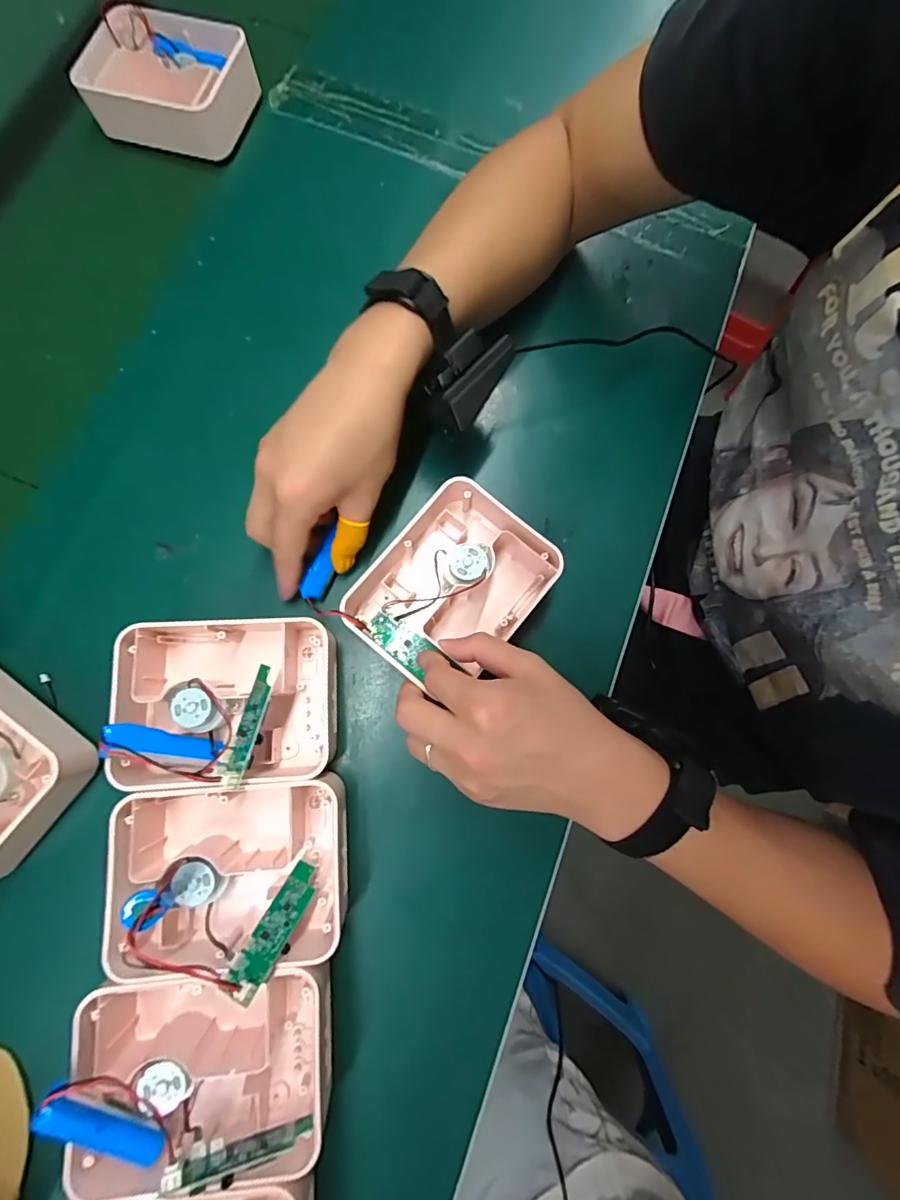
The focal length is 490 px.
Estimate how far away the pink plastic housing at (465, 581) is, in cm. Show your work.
Opposite edges: (515, 514), (387, 662)
True size ≈ 13.5 cm
Size in pixels = √((515 − 387)² + (662 − 514)²) = 196 px
Depth = focal length × true size / size in pixels = 490 × 13.5 / 196 = 33.8 cm
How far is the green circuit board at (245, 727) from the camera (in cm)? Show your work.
Opposite edges: (270, 670), (221, 782)
True size ≈ 7.2 cm
Size in pixels = √((270 − 221)² + (782 − 670)²) = 122 px
Depth = focal length × true size / size in pixels = 490 × 7.2 / 122 = 28.9 cm
